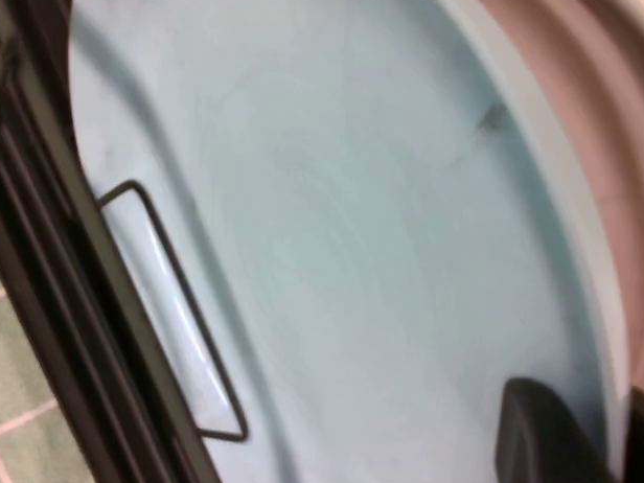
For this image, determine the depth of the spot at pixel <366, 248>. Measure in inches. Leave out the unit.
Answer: 6.8
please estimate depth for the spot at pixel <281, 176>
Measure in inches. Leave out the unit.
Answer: 7.5
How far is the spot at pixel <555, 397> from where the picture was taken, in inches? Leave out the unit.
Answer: 4.1
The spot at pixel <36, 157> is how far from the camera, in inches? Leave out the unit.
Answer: 10.2
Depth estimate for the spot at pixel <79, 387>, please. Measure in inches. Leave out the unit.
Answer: 10.5
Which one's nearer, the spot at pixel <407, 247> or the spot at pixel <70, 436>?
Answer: spot at pixel <407, 247>
